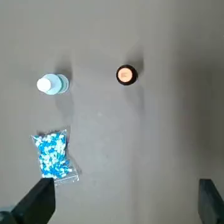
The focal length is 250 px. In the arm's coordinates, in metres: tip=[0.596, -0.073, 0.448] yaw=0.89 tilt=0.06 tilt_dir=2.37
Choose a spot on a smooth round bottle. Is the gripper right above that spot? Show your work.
Smooth round bottle: pixel (53, 84)
Spot straight below the gripper: (140, 110)
Error right in the picture ≈ -0.185 m
Error up in the picture ≈ 0.064 m
Picture right, in the arm's axes = (cos(yaw), sin(yaw)) = (cos(0.89), sin(0.89)) = (0.629, 0.777)
Picture up, in the arm's axes = (-sin(yaw), cos(yaw)) = (-0.777, 0.629)
Move = error right × picture right + error up × picture up = -0.185 × (0.629, 0.777) + 0.064 × (-0.777, 0.629) = (-0.166, -0.103) m
New position = tip + move = (0.596, -0.073) + (-0.166, -0.103) = (0.430, -0.176) m
Length of the move = √((-0.166)² + (-0.103)²) = 0.195 m
Lined up (within 0.02 m)? 0.195 ≥ 0.02, so no
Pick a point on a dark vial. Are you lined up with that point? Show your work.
Dark vial: pixel (126, 75)
Spot straight below the gripper: (140, 110)
Error right in the picture ≈ -0.026 m
Error up in the picture ≈ 0.082 m
Picture right, in the arm's axes = (cos(yaw), sin(yaw)) = (cos(0.89), sin(0.89)) = (0.629, 0.777)
Picture up, in the arm's axes = (-sin(yaw), cos(yaw)) = (-0.777, 0.629)
Move = error right × picture right + error up × picture up = -0.026 × (0.629, 0.777) + 0.082 × (-0.777, 0.629) = (-0.080, 0.031) m
New position = tip + move = (0.596, -0.073) + (-0.080, 0.031) = (0.516, -0.042) m
Length of the move = √((-0.080)² + 0.031²) = 0.086 m
Lined up (within 0.02 m)? 0.086 ≥ 0.02, so no
